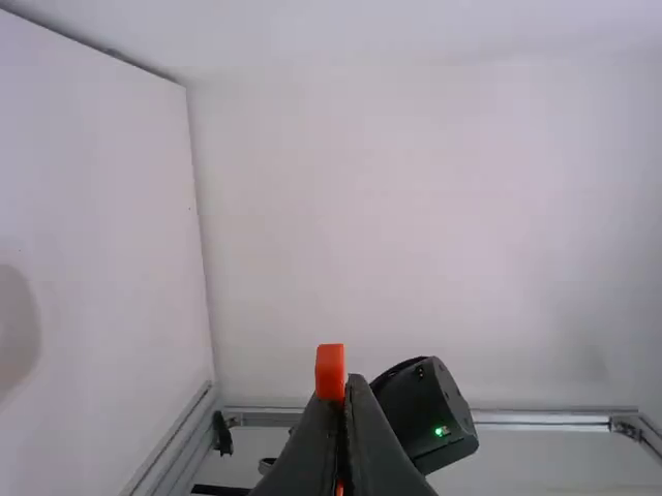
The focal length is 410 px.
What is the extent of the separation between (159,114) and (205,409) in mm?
624

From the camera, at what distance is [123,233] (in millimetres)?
647

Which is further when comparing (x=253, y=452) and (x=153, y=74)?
(x=253, y=452)

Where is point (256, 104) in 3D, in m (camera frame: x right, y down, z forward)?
(-0.183, -0.322, 0.881)

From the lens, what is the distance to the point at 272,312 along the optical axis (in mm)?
972

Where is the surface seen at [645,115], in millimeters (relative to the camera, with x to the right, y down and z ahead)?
(623, -279, 814)

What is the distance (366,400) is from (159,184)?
2.578ft

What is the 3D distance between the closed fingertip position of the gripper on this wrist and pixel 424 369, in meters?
0.189

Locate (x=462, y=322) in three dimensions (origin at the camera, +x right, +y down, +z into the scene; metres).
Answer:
(0.285, 0.165, 0.936)

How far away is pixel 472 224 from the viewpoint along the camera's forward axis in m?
0.888

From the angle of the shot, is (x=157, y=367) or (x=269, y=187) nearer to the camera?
(x=157, y=367)

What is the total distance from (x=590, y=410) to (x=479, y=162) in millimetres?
641

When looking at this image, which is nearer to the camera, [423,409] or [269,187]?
[423,409]

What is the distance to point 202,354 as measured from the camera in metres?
0.946

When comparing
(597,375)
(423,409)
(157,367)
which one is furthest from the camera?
(597,375)

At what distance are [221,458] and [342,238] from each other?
23.05 inches

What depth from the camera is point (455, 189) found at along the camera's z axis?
87.7 cm

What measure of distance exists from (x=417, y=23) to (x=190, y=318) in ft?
2.361

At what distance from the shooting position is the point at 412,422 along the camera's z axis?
26.0cm

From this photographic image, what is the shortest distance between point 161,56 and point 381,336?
72.3 centimetres

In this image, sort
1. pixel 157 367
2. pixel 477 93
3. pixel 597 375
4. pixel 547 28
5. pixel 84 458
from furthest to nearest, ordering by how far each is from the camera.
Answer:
pixel 597 375 > pixel 477 93 > pixel 157 367 > pixel 547 28 > pixel 84 458

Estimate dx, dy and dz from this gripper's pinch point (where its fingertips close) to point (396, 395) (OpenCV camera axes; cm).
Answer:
(3.7, 6.1, 17.4)

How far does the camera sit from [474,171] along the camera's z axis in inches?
34.06

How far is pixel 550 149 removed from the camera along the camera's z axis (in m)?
0.842

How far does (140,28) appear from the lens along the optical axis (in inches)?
21.72

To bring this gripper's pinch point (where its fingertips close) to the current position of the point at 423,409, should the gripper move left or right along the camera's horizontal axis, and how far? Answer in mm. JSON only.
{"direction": "right", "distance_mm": 53}

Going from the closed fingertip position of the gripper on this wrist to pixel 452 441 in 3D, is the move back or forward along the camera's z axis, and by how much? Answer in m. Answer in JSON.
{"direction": "forward", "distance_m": 0.167}
